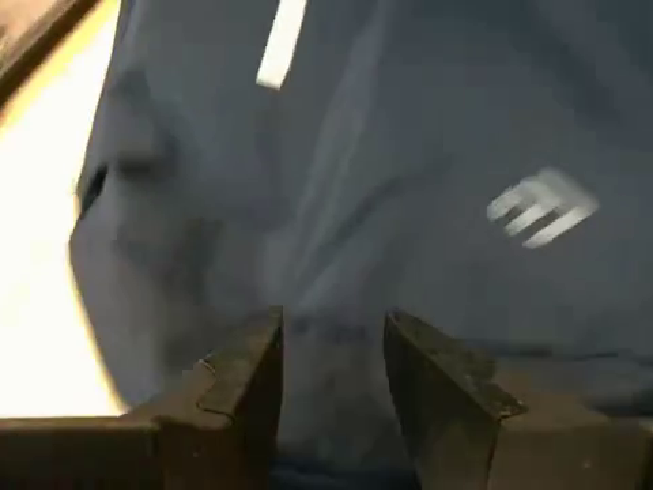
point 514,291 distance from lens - 15.7 cm
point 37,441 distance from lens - 3.2 cm
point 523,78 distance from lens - 19.1 cm
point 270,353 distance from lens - 8.0 cm
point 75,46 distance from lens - 39.8 cm
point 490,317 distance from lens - 15.4 cm
